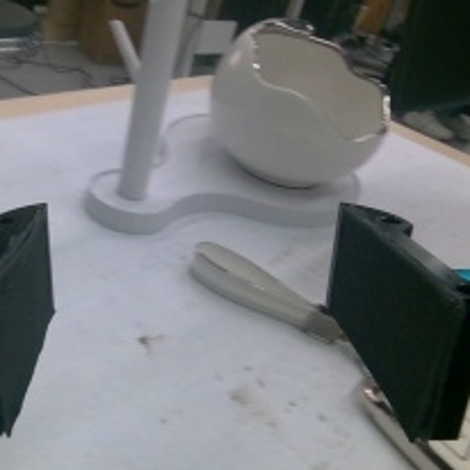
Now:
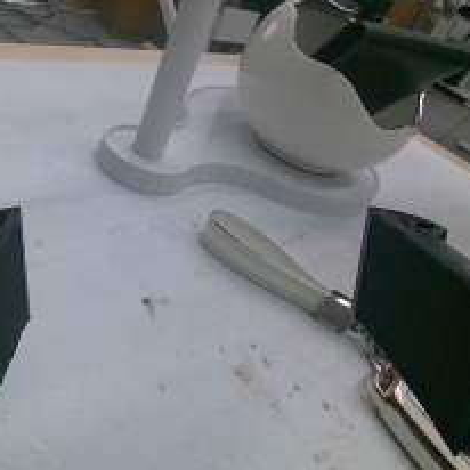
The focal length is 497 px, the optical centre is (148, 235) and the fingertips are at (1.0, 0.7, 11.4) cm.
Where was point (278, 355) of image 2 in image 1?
[273, 375]
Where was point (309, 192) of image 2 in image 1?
[290, 208]
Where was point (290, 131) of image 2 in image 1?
[265, 152]
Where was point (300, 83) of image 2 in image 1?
[264, 107]
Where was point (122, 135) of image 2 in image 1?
[105, 180]
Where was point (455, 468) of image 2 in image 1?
[448, 464]
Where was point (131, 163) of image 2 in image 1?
[115, 207]
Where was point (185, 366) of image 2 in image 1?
[185, 397]
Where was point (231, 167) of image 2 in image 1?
[213, 195]
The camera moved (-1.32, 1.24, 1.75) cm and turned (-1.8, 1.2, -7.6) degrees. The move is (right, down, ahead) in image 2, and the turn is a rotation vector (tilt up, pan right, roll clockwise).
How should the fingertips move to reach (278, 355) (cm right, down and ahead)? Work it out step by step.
Match in image 1: (273, 375)
Lens distortion: small
With the camera's turn undone = (273, 375) rotated by (1.8, -1.2, 7.6) degrees = (243, 372)
Parallax in x = 243 − 278 = -35 px
Pixels from centre = 243 − 148 = 95 px
Depth = (focal length × move right − pixels from centre × move ahead) / parallax = (497 × (-1.32) − 95 × 1.75) / (-35) = (-656.04 − 166.25) / (-35) = -822.29 / (-35) = 23.5 cm
Right of the camera = (x − centre x) × depth / focal length = (278 − 148) × 23.5 / 497 = 6.1 cm
Down from the camera = (y − centre y) × depth / focal length = (355 − 235) × 23.5 / 497 = 5.7 cm
From the fingertips = (right, down, depth) − fingertips = (6.1, 5.7, 23.5) − (1.0, 0.7, 11.4) = (5.1, 5.0, 12.1) cm
Between the fingers? no
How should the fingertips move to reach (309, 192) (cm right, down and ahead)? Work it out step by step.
Match in image 1: (290, 208)
Lens distortion: small
With the camera's turn undone = (290, 208) rotated by (1.8, -1.2, 7.6) degrees = (282, 211)
Parallax in x = 282 − 309 = -27 px
Pixels from centre = 282 − 148 = 134 px
Depth = (focal length × move right − pixels from centre × move ahead) / parallax = (497 × (-1.32) − 134 × 1.75) / (-27) = (-656.04 − 234.5) / (-27) = -890.54 / (-27) = 33.0 cm
Right of the camera = (x − centre x) × depth / focal length = (309 − 148) × 33.0 / 497 = 10.7 cm
Down from the camera = (y − centre y) × depth / focal length = (192 − 235) × 33.0 / 497 = -2.9 cm
From the fingertips = (right, down, depth) − fingertips = (10.7, -2.9, 33.0) − (1.0, 0.7, 11.4) = (9.7, -3.6, 21.6) cm
Between the fingers? no
